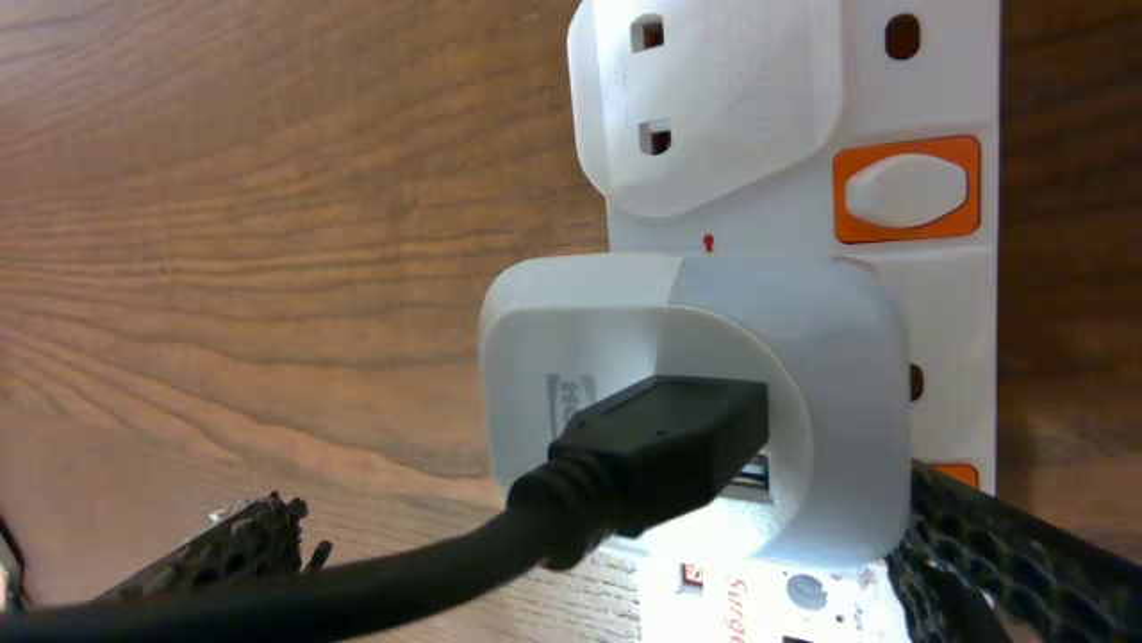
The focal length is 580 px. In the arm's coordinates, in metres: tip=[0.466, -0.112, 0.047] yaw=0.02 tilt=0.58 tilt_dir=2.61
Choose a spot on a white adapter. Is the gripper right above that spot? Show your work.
White adapter: pixel (600, 320)
Spot straight below the gripper: (679, 431)
Gap right in the picture ≈ 0.008 m, after correcting for the viewing angle (in raw pixels, the point is left of the landing spot)
Gap up in the picture ≈ 0.036 m
Picture right, in the arm's axes = (cos(yaw), sin(yaw)) = (cos(0.02), sin(0.02)) = (1.000, 0.020)
Picture up, in the arm's axes = (-sin(yaw), cos(yaw)) = (-0.020, 1.000)
Move = gap right × picture right + gap up × picture up = 0.008 × (1.000, 0.020) + 0.036 × (-0.020, 1.000) = (0.007, 0.036) m
Goal = tip + move = (0.466, -0.112) + (0.007, 0.036) = (0.473, -0.076) m
Length of the move = √(0.007² + 0.036²) = 0.037 m
Lined up (within 0.02 m)? 0.037 ≥ 0.02, so no
